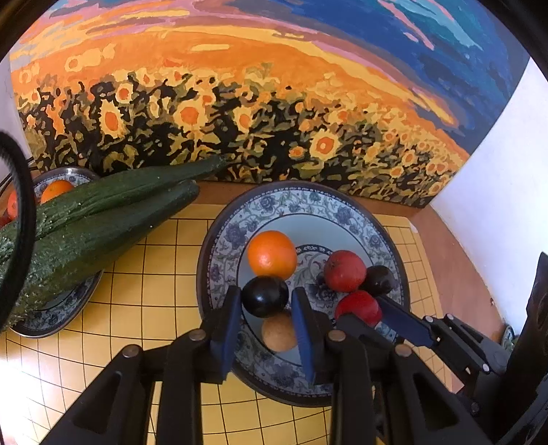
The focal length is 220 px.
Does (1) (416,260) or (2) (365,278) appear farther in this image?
(1) (416,260)

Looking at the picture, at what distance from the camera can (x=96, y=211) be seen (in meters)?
0.098

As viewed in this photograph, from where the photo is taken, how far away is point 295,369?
0.399 ft

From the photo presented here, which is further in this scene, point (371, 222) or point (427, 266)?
point (427, 266)

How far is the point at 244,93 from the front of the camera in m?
0.132

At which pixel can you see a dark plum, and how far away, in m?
(264, 296), 0.110 m

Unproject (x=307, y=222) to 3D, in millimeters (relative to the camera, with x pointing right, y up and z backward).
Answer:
(28, 0, -188)

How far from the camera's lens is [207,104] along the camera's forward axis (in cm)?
13.3

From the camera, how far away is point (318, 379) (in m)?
0.063

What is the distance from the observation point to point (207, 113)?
5.48 inches

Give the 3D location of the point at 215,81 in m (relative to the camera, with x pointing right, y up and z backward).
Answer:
(-0.037, 0.093, -0.120)

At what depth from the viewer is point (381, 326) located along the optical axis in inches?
6.08

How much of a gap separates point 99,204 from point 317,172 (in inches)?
7.06

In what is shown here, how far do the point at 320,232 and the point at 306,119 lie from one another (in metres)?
0.094

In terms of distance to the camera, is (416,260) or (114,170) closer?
(114,170)

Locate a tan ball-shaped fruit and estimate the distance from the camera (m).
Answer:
(279, 333), 0.114 m

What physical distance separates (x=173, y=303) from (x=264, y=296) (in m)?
0.065

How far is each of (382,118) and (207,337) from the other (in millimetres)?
198

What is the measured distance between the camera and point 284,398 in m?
0.100
